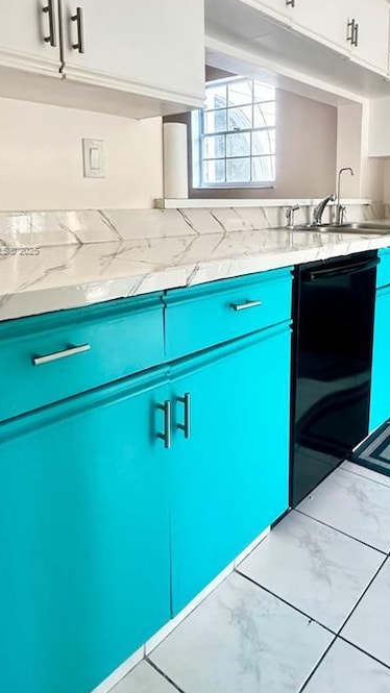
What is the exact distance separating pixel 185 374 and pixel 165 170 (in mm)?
931

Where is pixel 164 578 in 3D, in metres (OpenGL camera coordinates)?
(-0.06, -0.52, -1.23)

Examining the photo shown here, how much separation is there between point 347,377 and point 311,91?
1.75 meters

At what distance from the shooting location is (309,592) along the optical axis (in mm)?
1465

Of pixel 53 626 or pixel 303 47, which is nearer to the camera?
pixel 53 626

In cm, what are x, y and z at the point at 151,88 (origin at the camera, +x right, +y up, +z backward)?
(-13, 74, -123)

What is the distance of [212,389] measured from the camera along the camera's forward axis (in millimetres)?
1206

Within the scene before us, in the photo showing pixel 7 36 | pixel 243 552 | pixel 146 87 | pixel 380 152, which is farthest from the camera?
pixel 380 152

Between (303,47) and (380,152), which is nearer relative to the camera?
(303,47)

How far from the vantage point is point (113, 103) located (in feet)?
4.48

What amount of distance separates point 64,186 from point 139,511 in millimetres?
966

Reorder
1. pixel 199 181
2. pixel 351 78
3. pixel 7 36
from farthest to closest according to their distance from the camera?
pixel 199 181 → pixel 351 78 → pixel 7 36

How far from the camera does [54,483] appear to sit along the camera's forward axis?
941 mm

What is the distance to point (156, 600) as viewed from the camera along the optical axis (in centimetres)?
123

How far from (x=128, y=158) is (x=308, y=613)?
4.87 ft

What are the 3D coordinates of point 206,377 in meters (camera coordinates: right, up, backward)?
(0.03, -0.06, -1.18)

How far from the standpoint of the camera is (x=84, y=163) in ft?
4.86

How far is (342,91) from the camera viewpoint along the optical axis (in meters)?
2.55

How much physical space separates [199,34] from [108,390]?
3.57ft

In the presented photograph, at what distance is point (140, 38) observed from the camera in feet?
3.79

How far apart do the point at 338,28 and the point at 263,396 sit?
5.44 ft

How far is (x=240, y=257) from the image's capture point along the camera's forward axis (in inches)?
45.4

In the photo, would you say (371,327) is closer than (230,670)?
No
